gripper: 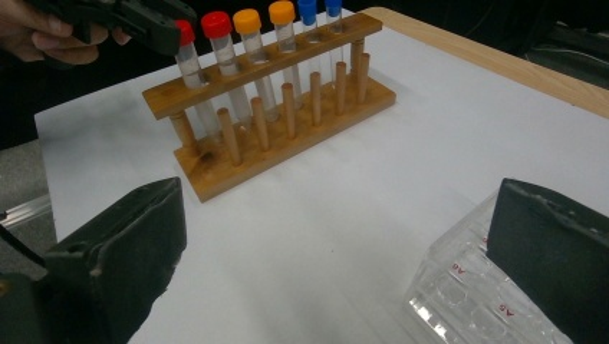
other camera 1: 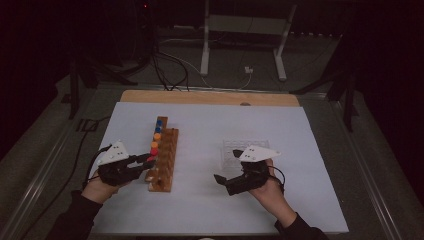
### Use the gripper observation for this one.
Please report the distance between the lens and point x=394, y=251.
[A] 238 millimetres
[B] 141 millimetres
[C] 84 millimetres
A

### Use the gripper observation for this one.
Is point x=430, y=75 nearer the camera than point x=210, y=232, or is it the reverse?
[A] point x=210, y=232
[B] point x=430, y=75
A

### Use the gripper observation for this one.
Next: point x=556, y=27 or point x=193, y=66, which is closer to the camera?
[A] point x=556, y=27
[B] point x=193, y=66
B

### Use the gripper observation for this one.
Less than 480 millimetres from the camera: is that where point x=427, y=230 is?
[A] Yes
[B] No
A

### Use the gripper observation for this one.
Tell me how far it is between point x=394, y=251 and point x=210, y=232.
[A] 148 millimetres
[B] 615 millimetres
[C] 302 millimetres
A

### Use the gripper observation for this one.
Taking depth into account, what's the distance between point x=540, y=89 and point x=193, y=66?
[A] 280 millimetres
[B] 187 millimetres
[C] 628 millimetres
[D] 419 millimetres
D

